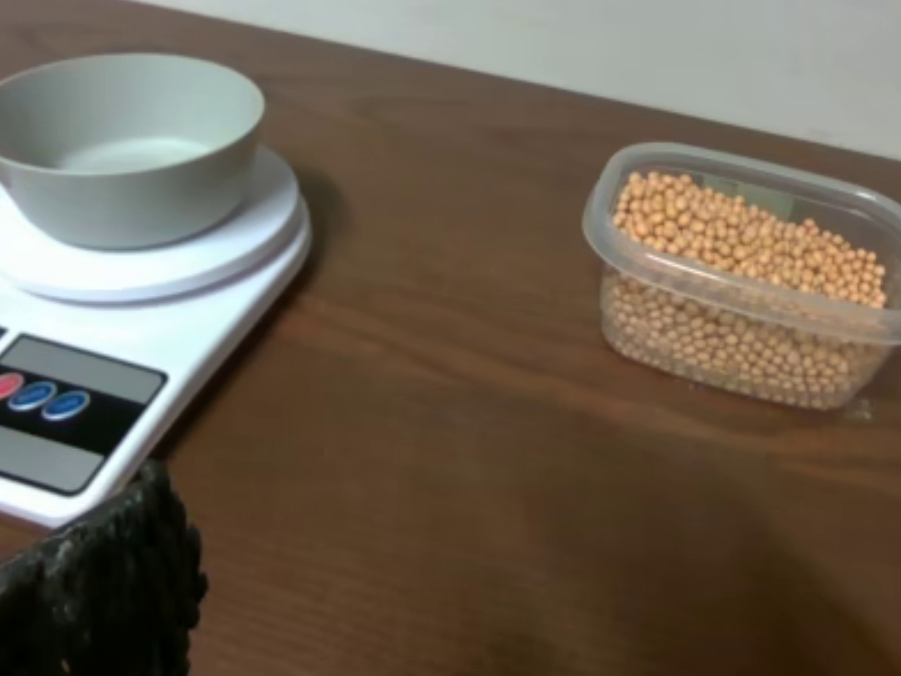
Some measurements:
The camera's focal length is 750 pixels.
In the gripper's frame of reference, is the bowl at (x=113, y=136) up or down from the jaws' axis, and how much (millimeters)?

30 millimeters down.

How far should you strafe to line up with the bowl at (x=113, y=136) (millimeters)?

219 millimeters left.

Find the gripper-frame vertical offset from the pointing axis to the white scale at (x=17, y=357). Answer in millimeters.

85 millimeters down.

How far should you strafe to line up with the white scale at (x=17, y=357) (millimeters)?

206 millimeters left.

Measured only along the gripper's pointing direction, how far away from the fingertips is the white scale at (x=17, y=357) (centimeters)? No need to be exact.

Approx. 17 centimeters.

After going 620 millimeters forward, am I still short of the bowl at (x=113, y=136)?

No.

